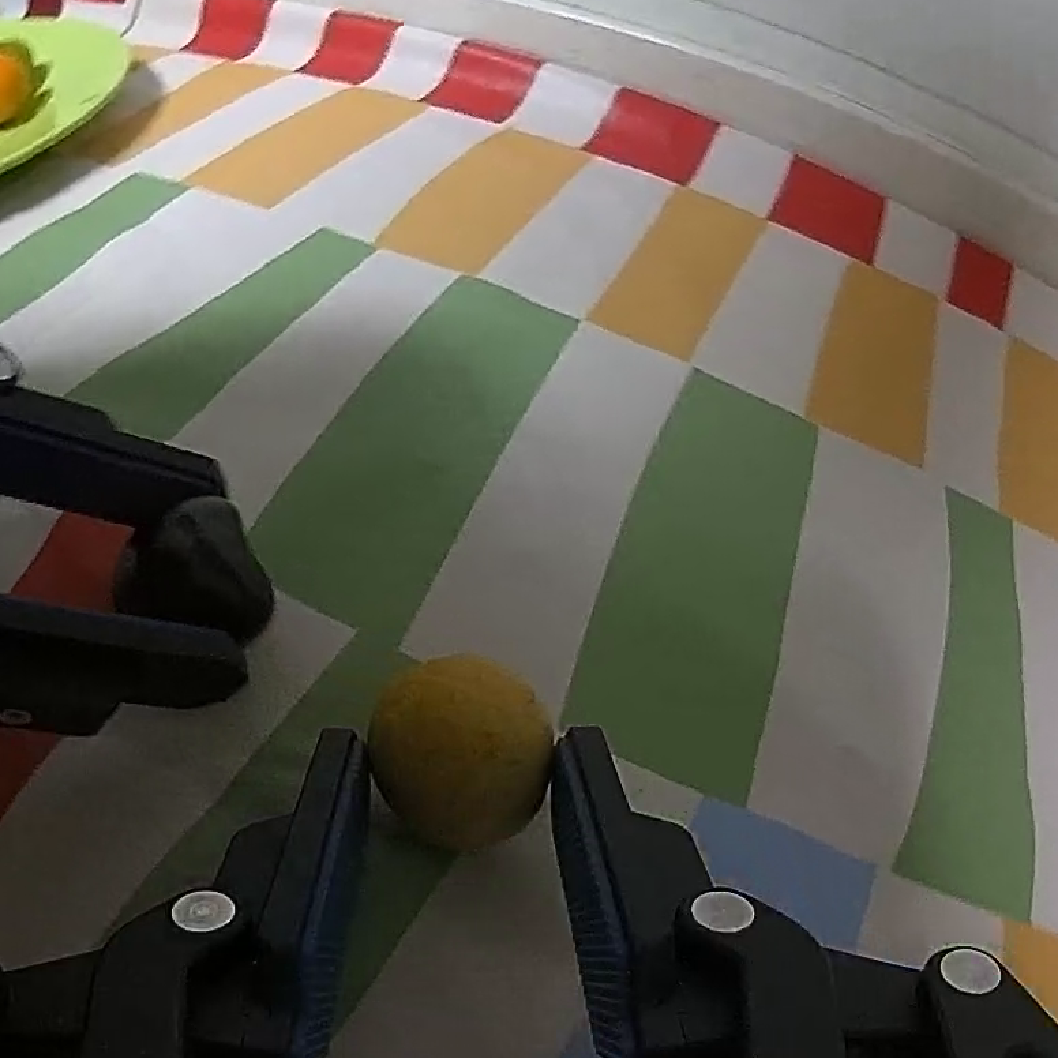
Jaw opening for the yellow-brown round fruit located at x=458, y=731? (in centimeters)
Somewhere near 2.6 cm.

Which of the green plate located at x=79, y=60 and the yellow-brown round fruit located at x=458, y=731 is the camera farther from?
It's the green plate.

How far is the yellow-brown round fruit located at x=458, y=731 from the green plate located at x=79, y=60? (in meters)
Looks like 0.327 m.

